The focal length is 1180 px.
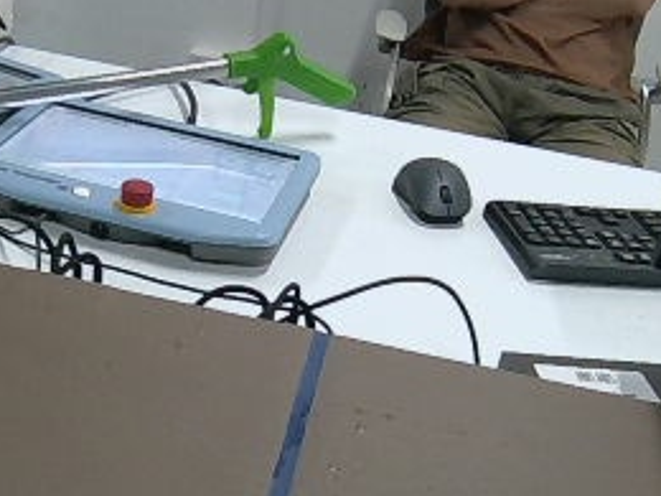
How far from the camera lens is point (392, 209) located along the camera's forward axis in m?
1.175

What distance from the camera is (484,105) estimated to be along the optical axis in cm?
206.8

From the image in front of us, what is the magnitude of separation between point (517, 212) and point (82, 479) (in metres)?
0.693

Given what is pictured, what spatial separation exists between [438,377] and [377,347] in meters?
0.044

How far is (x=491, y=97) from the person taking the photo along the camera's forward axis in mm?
2075

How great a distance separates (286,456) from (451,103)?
150.2cm

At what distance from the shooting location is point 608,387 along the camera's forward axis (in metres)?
0.807

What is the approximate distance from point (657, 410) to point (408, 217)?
47.9 cm

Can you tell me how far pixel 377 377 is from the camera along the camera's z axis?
2.301ft

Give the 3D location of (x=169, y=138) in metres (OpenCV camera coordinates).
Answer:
(-0.159, -0.107, 1.159)

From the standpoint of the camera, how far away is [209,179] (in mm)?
1089

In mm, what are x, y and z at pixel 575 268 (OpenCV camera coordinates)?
(223, 20, 1095)

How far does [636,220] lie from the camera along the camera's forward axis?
3.972 feet

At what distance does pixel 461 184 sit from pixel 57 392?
63.6 centimetres

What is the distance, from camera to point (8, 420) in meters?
0.597

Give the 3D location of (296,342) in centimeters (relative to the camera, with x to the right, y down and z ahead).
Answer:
(-2.1, 5.8, 72.0)

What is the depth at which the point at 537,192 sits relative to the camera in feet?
4.175
